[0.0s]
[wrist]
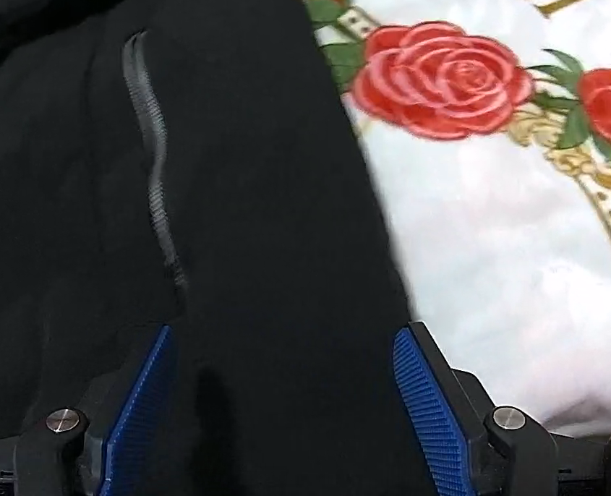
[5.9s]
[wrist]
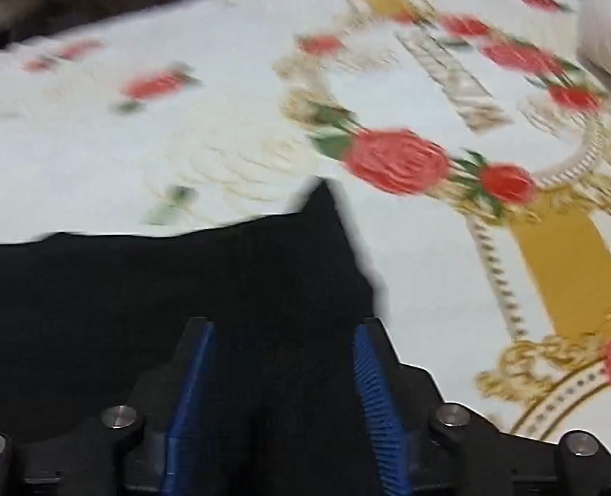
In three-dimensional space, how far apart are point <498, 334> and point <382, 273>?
9.2 cm.
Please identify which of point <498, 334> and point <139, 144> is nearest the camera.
Point <498, 334>.
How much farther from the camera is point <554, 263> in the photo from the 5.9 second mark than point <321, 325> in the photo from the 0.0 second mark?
15.5 cm.
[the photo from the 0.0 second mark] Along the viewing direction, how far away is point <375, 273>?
14.6 cm.
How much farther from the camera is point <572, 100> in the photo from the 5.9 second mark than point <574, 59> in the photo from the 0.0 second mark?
23.7 cm.
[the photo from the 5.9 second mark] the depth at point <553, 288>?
28.4 cm.
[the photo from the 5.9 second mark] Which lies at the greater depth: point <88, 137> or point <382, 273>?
Point <88, 137>.
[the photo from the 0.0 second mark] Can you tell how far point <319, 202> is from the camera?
16.1 cm.
